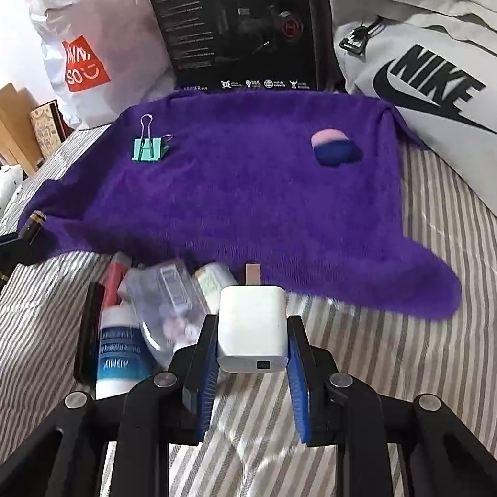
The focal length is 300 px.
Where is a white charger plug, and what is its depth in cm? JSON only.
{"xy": [253, 331], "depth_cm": 10.4}
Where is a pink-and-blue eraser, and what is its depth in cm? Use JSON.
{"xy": [333, 148], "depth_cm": 23.9}
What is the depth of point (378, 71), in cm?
23.8
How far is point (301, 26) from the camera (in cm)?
26.6
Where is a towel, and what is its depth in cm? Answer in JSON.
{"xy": [246, 191], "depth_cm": 24.9}
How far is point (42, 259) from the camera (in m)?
0.26
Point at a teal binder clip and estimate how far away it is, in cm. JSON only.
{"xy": [149, 148], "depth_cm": 30.1}
